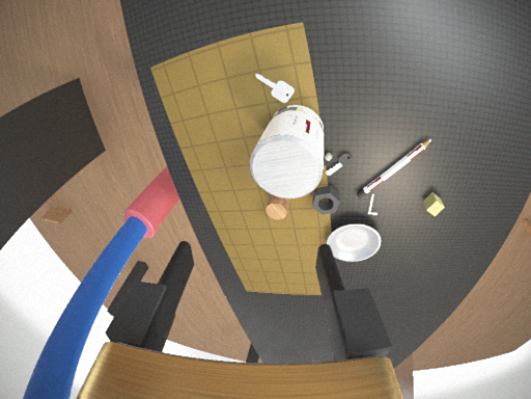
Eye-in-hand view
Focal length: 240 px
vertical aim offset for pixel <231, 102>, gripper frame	9.1 centimetres up
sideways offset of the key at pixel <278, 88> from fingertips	2.0 centimetres right
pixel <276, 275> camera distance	54.3 centimetres
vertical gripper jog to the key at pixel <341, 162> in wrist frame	1.0 centimetres up
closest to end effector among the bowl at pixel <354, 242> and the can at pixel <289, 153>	the can
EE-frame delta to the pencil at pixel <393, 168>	18.6 centimetres right, then 1.0 centimetres up, then 18.3 centimetres forward
